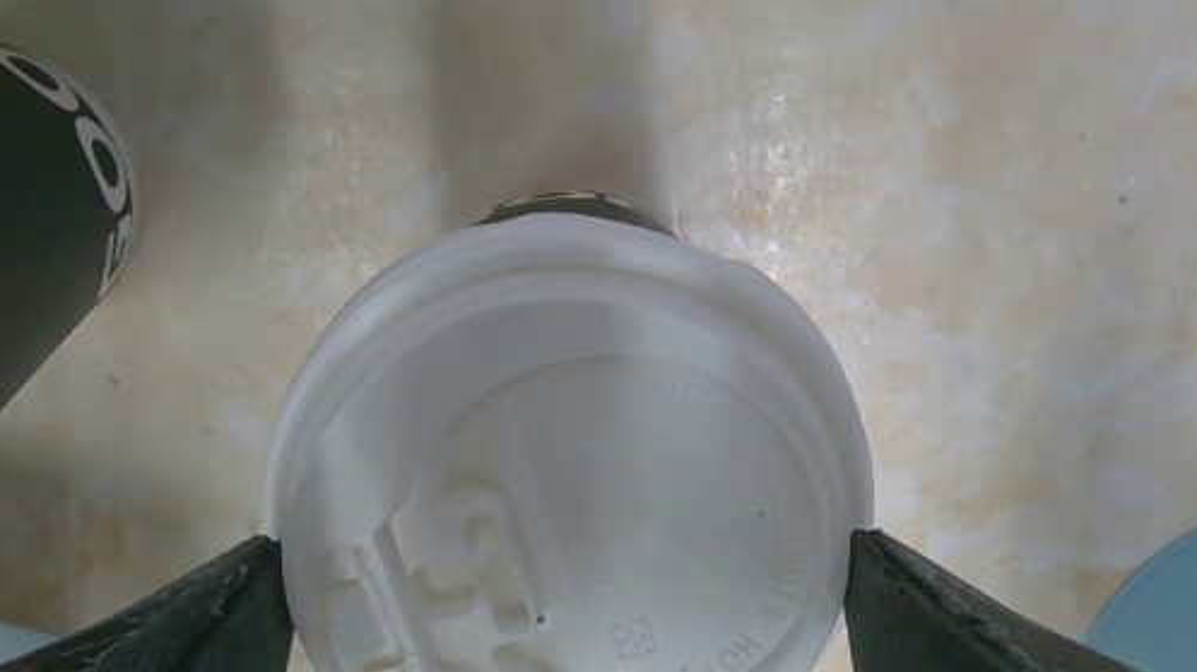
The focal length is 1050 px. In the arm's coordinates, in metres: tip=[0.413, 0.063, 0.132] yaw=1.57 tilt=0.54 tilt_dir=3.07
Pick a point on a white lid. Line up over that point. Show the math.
White lid: pixel (569, 463)
Where the gripper would land: (568, 552)
Offset right in the image ≈ 0.000 m
Offset up in the image ≈ 0.016 m
Image right, in the arm's axes = (cos(yaw), sin(yaw)) = (cos(1.57), sin(1.57)) = (0.001, 1.000)
Image up, in the arm's axes = (-sin(yaw), cos(yaw)) = (-1.000, 0.001)
Move = offset right × image right + offset up × image up = 0.000 × (0.001, 1.000) + 0.016 × (-1.000, 0.001) = (-0.016, 0.000) m
Goal = tip + move = (0.413, 0.063) + (-0.016, 0.000) = (0.397, 0.063) m
Distance to move = √((-0.016)² + 0.000²) = 0.016 m
Lined up before moving (within 0.02 m)? 0.016 < 0.02, so yes
